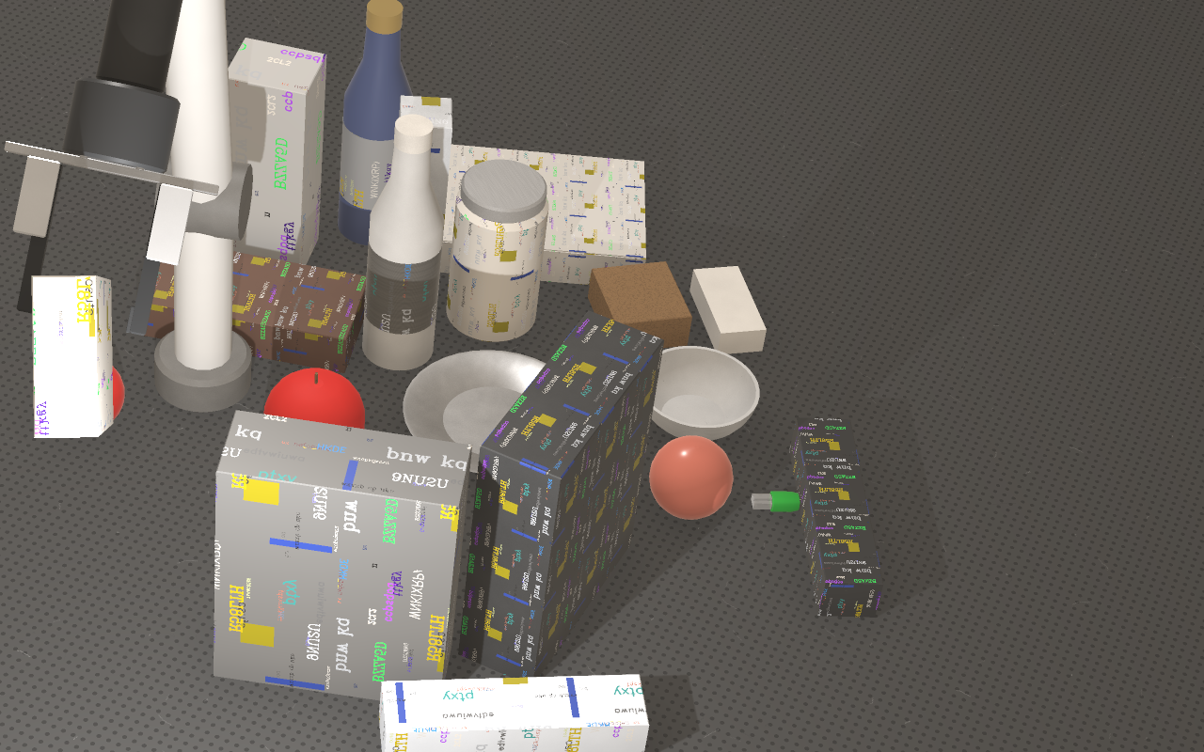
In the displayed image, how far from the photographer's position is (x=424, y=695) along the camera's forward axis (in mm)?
1801

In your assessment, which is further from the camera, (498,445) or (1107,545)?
(1107,545)

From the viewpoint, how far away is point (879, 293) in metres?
2.27

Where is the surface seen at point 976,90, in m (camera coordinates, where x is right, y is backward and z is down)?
(0.374, -2.528, -0.285)

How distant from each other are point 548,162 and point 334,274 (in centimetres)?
26.2

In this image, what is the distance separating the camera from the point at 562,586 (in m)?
1.84

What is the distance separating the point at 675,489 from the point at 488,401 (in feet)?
0.66

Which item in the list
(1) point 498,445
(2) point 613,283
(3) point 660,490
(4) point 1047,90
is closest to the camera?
(1) point 498,445

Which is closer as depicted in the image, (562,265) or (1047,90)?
(562,265)

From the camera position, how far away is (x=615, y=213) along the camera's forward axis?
2.25 m

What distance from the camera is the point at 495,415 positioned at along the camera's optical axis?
208.4 cm

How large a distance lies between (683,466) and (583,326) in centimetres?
18.2

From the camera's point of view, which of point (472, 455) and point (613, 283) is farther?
point (613, 283)

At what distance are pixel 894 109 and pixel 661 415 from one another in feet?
1.88

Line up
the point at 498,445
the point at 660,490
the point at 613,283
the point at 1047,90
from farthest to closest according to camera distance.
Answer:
the point at 1047,90 → the point at 613,283 → the point at 660,490 → the point at 498,445

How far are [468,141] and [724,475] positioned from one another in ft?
1.75

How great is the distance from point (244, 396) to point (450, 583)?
1.258 ft

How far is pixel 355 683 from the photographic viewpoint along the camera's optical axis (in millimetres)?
1836

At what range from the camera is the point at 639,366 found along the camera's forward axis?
1828 millimetres

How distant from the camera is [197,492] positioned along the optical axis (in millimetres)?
1986

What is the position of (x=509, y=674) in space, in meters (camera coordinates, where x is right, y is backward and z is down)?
(-0.069, -1.874, 0.221)

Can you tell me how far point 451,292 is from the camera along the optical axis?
2.15m

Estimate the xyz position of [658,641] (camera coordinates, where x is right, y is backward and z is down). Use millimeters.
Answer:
(43, -1920, 201)
